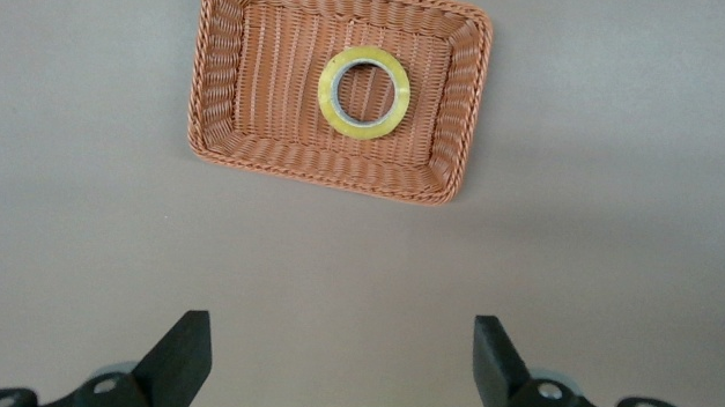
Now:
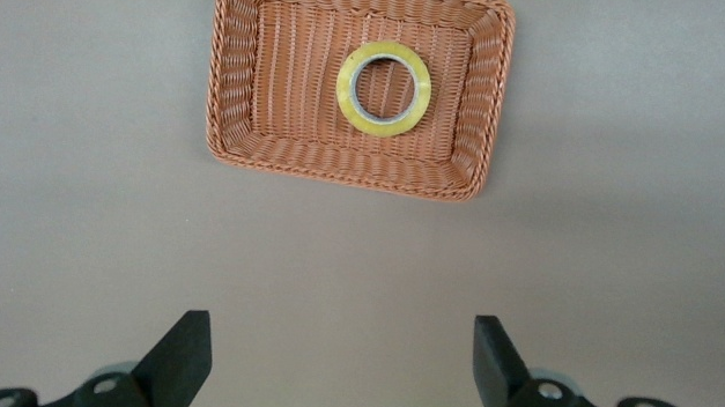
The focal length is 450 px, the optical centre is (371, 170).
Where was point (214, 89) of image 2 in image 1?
[197, 87]
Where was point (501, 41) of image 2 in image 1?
[478, 50]
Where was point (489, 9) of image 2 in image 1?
[468, 19]
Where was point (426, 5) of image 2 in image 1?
[407, 13]
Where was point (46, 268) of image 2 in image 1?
[21, 262]
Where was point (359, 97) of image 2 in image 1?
[340, 100]
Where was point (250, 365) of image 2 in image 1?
[224, 364]
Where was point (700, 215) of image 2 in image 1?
[666, 225]
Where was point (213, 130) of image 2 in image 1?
[194, 127]
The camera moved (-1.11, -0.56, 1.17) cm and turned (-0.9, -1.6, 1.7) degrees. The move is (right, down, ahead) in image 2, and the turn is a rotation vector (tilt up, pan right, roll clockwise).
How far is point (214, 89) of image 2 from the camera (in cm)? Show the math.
Match in image 1: (197, 87)
Lens distortion: small
With the camera's turn undone = (197, 87) rotated by (0.9, 1.6, -1.7) degrees = (208, 86)
Shift in x = 208 - 214 = -6 px, too small to triangulate
Depth by eye ~ 53.1 cm
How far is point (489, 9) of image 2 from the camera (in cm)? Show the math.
Match in image 1: (468, 19)
Lens distortion: small
With the camera's turn undone = (468, 19) rotated by (0.9, 1.6, -1.7) degrees = (477, 7)
Shift in x = 477 - 489 = -12 px
Pixels from centre = 477 - 371 = 106 px
Depth = (focal length * move right - pixels from centre * move ahead) / shift = (450 * (-1.11) - 106 * 1.17) / (-12) = (-499.5 - 124.02) / (-12) = -623.52 / (-12) = 52.0 cm
